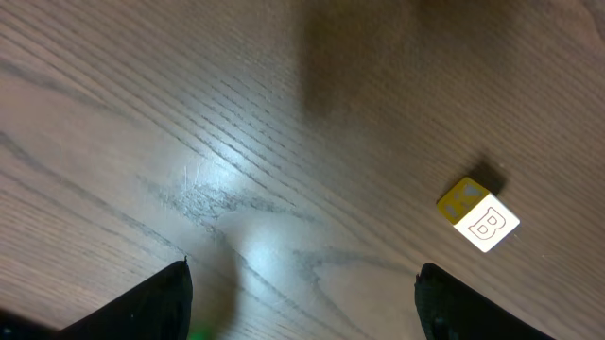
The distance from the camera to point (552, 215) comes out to 22cm.
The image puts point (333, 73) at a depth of 19cm.
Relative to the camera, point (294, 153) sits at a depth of 20cm.
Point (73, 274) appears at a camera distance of 23cm.
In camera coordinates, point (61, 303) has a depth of 24cm.
